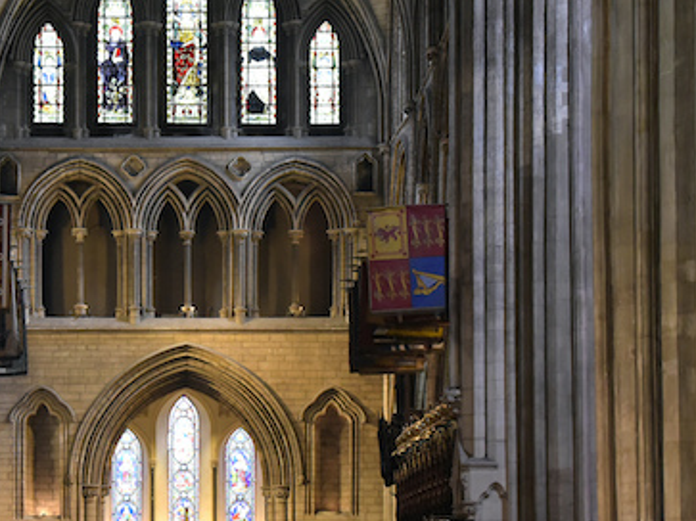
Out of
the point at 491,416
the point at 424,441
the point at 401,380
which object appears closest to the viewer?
the point at 491,416

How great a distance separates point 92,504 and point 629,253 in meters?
23.7

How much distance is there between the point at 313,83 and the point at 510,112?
14296 mm

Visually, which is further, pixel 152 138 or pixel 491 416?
pixel 152 138

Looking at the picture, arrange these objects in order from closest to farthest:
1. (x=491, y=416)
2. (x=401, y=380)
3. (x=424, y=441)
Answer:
1. (x=491, y=416)
2. (x=424, y=441)
3. (x=401, y=380)

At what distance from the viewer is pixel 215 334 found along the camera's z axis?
3648cm

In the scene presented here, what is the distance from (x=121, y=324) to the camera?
36.4 meters

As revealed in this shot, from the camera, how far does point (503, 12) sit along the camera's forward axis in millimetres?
23657

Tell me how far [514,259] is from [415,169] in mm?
9122

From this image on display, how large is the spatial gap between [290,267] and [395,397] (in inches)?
161

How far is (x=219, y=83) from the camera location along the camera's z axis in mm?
37052

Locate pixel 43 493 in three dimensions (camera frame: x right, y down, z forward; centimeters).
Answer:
(-586, 449, 3625)

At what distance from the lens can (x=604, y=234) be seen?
47.6ft

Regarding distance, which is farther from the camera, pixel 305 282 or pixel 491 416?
pixel 305 282

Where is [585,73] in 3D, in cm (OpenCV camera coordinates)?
(276, -218, 2238)

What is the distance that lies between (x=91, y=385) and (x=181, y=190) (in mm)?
4165

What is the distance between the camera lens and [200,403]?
37566 mm

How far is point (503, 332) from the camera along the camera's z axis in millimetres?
23551

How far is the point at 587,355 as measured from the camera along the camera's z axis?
22008 mm

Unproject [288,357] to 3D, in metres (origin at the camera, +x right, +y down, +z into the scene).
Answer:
(-1.15, 1.86, 36.57)

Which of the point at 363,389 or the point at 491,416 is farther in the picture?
the point at 363,389

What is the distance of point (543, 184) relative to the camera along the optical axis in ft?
73.9

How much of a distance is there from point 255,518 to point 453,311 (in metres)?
13.6
